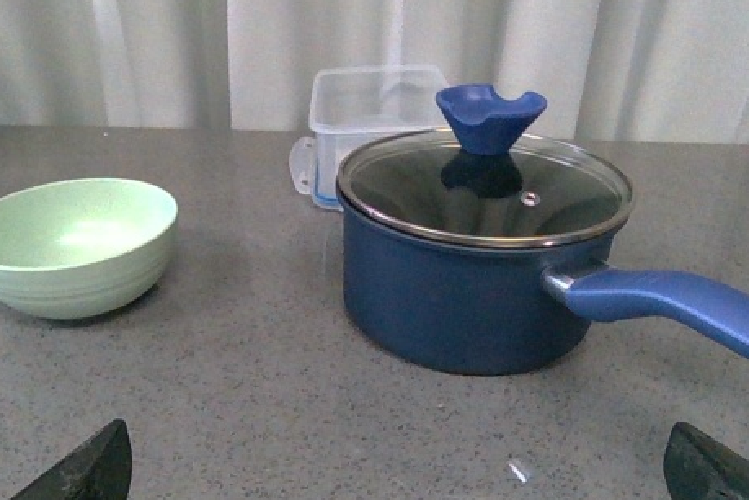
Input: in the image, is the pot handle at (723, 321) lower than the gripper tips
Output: no
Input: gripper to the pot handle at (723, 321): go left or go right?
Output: right
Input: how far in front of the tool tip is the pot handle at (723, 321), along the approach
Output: 13.9 cm
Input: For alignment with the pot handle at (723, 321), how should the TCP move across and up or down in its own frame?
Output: right: 14.6 cm, down: 6.7 cm
